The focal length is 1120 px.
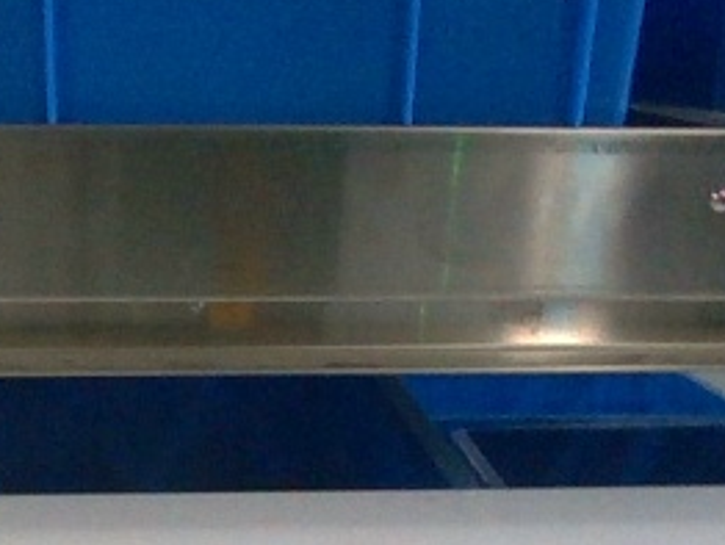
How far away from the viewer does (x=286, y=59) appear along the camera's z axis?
0.430 m

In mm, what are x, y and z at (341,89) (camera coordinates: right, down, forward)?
(-9, -67, 437)

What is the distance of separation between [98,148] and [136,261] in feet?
0.152

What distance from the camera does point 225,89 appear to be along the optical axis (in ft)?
1.411

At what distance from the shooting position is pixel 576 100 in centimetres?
45.3

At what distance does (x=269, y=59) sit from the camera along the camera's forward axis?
42.9 centimetres

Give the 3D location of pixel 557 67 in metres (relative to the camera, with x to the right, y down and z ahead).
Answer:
(0.071, -0.075, 0.450)

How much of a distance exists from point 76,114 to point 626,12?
210 mm

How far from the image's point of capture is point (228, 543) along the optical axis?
1.534 feet

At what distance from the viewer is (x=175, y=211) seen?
430mm

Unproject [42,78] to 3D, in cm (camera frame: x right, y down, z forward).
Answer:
(-11.8, -7.2, 41.6)

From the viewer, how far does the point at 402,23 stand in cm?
43.4

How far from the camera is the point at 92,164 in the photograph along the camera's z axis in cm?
42.0

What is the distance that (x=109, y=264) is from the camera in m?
0.433
